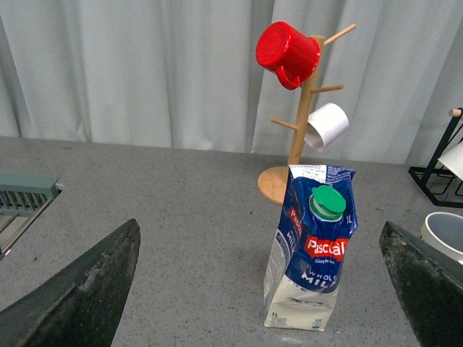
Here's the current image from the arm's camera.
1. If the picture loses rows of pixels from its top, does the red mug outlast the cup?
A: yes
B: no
B: no
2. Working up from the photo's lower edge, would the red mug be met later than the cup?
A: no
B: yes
B: yes
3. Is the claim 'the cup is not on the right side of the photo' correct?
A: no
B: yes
A: no
